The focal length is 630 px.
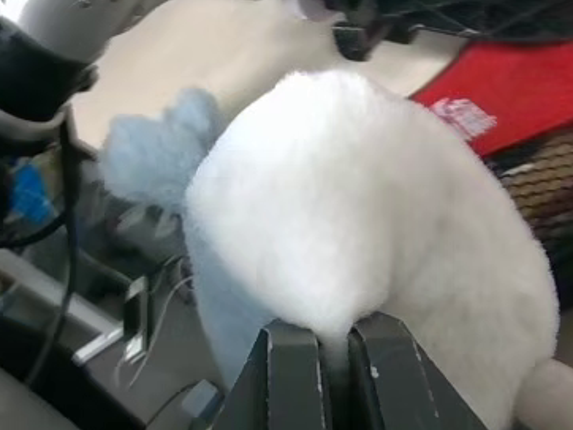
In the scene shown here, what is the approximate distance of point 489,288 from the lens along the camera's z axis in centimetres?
10.8

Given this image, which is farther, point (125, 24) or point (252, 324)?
point (125, 24)

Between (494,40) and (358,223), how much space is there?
6.36 inches

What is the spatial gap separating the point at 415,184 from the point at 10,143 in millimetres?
250

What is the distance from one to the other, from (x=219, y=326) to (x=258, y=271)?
0.020 m

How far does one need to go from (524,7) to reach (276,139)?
0.145 meters

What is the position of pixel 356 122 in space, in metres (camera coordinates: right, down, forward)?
(0.011, -0.014, 0.099)

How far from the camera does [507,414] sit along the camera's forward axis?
0.105m

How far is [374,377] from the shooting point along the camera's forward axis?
7.4cm

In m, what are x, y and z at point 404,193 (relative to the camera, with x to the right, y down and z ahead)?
(0.019, -0.003, 0.101)

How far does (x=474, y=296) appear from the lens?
10.6cm

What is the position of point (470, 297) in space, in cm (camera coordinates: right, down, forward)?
(3.1, 1.4, 10.6)

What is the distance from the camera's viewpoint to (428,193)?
106 millimetres

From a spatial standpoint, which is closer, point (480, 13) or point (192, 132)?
point (192, 132)

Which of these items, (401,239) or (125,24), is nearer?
(401,239)

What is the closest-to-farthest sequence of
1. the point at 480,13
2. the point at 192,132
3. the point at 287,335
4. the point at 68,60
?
the point at 287,335 < the point at 192,132 < the point at 480,13 < the point at 68,60

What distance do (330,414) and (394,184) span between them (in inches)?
1.71

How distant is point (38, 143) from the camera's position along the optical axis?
0.309m

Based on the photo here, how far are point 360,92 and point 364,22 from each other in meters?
0.146

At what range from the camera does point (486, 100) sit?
0.226 m

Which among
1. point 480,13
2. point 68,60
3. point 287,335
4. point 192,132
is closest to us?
point 287,335

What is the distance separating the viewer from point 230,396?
7.4 centimetres

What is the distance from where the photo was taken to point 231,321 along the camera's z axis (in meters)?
0.103
